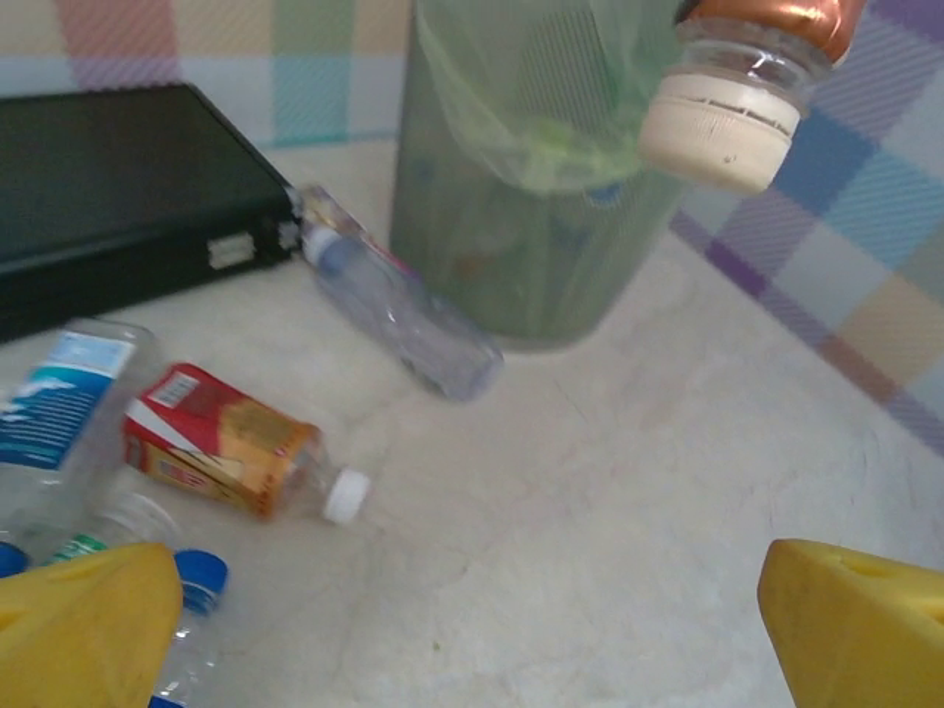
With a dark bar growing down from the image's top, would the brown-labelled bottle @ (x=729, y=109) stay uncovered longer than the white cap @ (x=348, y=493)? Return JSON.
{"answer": "no"}
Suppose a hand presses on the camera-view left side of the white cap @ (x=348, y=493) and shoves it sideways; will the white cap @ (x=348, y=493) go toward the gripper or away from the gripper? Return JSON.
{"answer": "toward the gripper"}
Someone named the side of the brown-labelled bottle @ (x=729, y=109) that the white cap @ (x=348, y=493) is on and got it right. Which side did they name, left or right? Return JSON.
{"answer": "left"}
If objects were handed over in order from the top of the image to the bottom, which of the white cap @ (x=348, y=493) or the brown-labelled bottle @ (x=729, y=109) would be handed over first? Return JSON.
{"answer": "the brown-labelled bottle"}
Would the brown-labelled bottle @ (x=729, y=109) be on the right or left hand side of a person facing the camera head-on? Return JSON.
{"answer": "left"}
